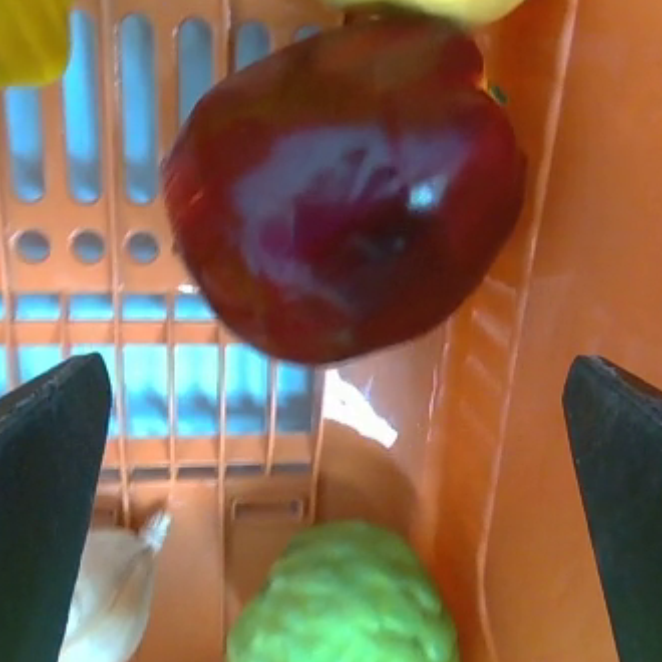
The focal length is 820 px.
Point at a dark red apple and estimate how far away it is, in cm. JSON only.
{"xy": [344, 179], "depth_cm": 16.2}
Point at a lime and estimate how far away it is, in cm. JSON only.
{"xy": [344, 660], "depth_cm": 21.7}
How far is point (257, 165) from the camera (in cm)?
16.6
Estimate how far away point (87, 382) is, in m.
0.14
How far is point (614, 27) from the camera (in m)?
0.17
